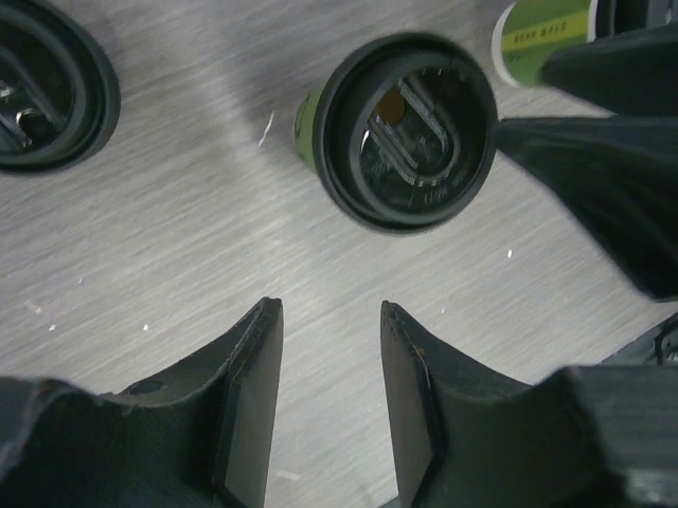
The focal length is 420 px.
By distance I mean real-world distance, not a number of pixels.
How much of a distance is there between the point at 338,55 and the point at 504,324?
28.4cm

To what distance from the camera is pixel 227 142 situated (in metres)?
0.270

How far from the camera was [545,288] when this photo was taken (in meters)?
0.404

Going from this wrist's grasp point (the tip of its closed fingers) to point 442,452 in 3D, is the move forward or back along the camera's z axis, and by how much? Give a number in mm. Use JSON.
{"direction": "back", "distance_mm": 84}

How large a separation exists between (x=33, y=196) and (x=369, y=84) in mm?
210

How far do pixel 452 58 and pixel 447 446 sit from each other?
0.510ft

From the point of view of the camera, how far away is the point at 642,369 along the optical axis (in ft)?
0.115

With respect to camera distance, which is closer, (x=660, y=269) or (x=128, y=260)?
(x=660, y=269)

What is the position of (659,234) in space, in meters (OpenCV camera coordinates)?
(0.099, -0.007, 0.128)

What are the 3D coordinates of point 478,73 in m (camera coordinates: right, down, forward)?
(0.058, -0.076, 0.172)

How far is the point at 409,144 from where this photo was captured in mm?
177

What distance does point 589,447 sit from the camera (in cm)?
3.3

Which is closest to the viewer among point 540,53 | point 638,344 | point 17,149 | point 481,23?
point 17,149

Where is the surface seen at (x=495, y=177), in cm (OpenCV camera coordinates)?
(13.0, -6.6, 34.7)

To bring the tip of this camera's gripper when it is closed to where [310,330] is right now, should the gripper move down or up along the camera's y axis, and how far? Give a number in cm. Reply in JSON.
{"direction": "down", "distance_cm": 4.1}

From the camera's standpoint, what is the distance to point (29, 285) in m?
0.256

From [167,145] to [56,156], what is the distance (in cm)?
6.4

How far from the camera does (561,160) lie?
13.5cm

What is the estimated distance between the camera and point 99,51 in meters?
0.221

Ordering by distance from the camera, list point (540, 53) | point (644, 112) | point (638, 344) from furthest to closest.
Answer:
1. point (638, 344)
2. point (540, 53)
3. point (644, 112)

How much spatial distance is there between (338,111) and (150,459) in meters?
0.152

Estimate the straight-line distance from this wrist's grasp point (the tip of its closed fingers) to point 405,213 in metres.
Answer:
0.060

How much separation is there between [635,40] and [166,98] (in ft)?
0.769

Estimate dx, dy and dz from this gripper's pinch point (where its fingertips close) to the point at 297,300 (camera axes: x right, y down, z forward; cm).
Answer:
(-2.9, 1.5, 17.0)

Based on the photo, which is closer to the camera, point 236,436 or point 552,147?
point 236,436

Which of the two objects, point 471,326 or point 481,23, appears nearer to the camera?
point 481,23

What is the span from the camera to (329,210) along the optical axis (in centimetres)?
30.7
